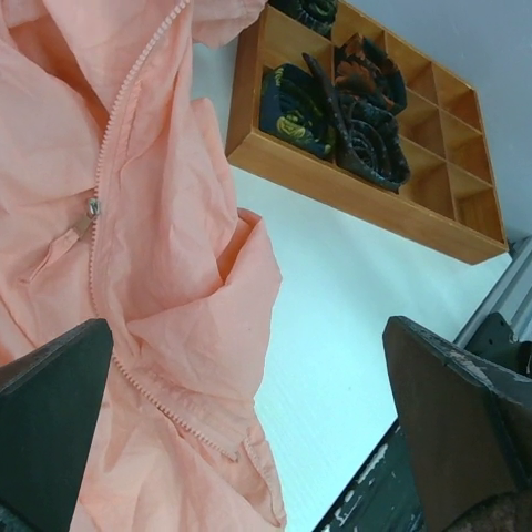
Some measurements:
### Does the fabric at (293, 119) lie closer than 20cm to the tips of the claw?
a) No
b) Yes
a) No

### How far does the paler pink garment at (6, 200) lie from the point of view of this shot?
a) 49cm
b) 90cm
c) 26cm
c) 26cm

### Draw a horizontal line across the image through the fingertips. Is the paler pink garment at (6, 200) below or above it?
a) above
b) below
a) above

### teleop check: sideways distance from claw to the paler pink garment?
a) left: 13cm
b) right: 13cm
a) left: 13cm

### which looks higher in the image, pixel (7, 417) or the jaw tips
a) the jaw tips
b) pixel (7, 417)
a) the jaw tips

